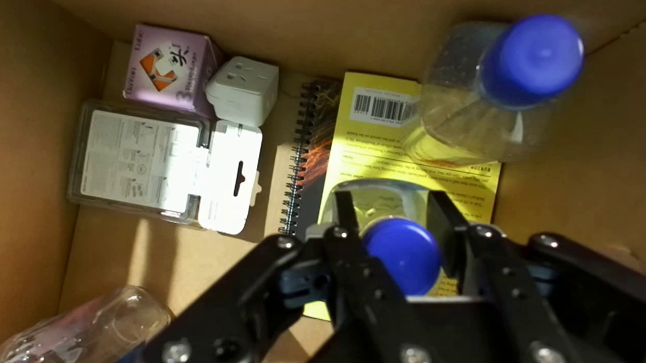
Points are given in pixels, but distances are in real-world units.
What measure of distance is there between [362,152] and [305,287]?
205mm

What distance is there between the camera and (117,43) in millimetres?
369

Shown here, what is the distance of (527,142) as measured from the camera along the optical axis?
174mm

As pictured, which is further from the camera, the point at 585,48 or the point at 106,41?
the point at 106,41

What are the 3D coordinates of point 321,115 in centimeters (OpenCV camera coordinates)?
(-0.1, -6.0, 34.3)

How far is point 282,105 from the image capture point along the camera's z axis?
0.350 m

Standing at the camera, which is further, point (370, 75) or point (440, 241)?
point (370, 75)

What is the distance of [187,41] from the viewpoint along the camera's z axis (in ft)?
0.991

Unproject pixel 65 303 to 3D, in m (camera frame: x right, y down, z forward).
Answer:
(-0.252, 0.119, 0.371)

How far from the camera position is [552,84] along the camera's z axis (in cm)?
12.7

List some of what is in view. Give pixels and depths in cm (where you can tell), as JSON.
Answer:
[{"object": "clear bottle", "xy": [96, 326]}, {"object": "blue cap", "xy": [402, 256], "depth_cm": 14.0}, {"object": "yellow book", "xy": [369, 151], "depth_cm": 31.1}]

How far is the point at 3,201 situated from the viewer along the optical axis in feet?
0.955

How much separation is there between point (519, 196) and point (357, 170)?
4.77 inches

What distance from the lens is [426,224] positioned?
17.4 cm

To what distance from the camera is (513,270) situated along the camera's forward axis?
101mm

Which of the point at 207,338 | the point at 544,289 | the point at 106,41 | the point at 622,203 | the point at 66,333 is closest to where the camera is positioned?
the point at 207,338

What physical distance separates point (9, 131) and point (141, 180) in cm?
9.9

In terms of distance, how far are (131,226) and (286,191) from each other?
0.155 m
